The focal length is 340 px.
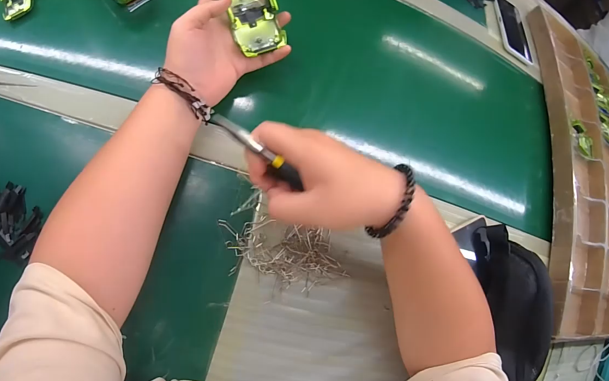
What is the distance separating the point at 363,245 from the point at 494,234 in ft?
0.588

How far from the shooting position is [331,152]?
24.1 cm

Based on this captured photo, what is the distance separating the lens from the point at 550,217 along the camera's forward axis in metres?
0.470

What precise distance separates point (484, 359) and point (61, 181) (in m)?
0.480

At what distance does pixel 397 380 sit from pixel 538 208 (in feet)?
1.234

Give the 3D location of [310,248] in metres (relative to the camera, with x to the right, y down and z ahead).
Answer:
(0.007, 0.059, 0.342)

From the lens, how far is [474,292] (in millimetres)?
278

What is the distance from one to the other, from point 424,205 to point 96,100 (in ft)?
1.164

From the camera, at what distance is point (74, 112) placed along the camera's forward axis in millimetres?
307

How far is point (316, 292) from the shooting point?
1.112 feet

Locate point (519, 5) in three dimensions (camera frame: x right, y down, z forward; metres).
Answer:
(0.504, -0.399, 0.556)

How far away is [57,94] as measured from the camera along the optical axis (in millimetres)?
304

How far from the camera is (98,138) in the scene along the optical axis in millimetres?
316

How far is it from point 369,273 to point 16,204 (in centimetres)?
40.6

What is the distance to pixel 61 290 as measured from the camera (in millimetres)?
201

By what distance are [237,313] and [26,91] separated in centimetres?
36.6

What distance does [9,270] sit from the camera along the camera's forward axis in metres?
0.261

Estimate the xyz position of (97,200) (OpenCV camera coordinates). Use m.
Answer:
(-0.165, 0.009, 0.233)
